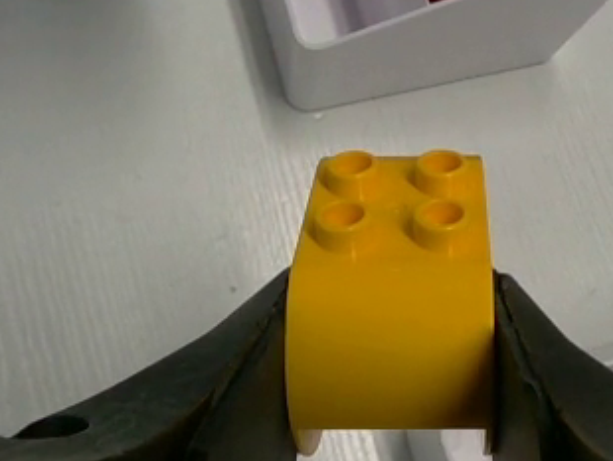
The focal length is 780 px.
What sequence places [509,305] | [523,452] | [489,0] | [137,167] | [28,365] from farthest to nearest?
[137,167] > [28,365] > [489,0] > [509,305] > [523,452]

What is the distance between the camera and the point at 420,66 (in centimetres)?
34.3

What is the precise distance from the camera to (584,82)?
1.267 ft

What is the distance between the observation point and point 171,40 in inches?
14.67

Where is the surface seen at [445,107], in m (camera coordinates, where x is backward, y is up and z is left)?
(-0.377, 0.061, -0.069)

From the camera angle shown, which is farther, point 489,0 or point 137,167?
point 137,167

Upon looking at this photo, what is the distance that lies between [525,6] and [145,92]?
174 mm

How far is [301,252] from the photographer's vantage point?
0.425 ft

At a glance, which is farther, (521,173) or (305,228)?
(521,173)

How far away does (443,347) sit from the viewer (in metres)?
0.12

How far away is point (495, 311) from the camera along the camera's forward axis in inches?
4.66

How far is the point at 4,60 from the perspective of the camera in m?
0.36

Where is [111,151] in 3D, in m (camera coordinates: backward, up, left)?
(-0.359, 0.035, 0.084)

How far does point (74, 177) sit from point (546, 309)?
0.729ft

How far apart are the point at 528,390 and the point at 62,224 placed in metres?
0.29

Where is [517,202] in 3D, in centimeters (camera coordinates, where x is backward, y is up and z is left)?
(-36.9, 1.3, -10.3)

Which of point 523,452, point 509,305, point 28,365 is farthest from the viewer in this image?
point 28,365

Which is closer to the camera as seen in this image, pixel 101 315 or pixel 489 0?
pixel 489 0

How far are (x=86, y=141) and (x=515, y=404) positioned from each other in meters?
0.30

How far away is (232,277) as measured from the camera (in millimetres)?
350

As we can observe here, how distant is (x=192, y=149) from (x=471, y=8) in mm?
143

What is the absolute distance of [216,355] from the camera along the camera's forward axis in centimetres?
10.4

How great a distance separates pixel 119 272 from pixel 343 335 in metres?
0.24
